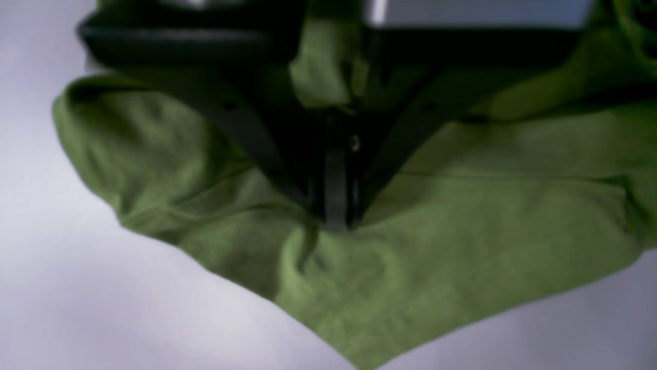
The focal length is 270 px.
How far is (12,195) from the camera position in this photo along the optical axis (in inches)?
5.01

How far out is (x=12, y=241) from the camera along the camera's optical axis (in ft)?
0.423

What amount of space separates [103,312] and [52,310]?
2.9cm

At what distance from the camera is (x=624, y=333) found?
0.107 metres

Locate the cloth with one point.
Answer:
(462,246)

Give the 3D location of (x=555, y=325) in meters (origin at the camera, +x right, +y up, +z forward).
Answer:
(0.092, -0.057, 0.113)

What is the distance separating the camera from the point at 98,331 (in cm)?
13.1

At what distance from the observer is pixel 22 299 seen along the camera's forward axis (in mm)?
131

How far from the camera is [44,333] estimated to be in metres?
0.132

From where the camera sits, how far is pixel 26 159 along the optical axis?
12.6cm

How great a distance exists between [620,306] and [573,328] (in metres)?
0.021

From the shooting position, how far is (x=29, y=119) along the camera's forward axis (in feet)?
0.410

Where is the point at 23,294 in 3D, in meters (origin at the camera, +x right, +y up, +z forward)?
(-0.151, -0.054, 0.131)
